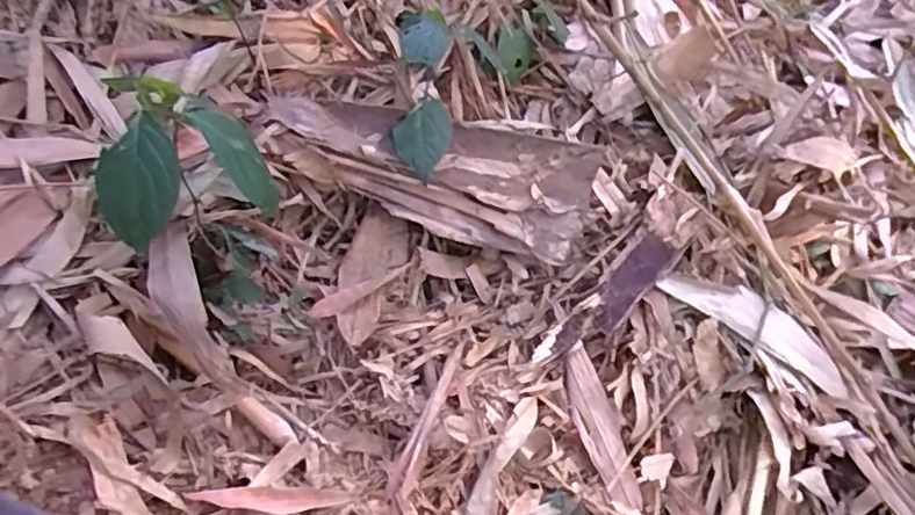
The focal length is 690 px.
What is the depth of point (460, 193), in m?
0.735
